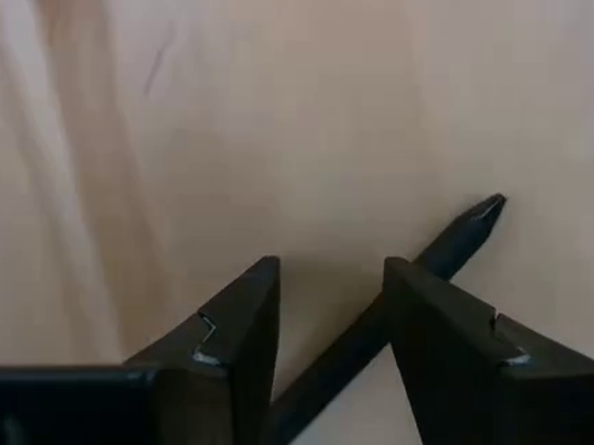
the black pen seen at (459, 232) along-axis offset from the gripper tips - 0.014 m
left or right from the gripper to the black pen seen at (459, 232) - right
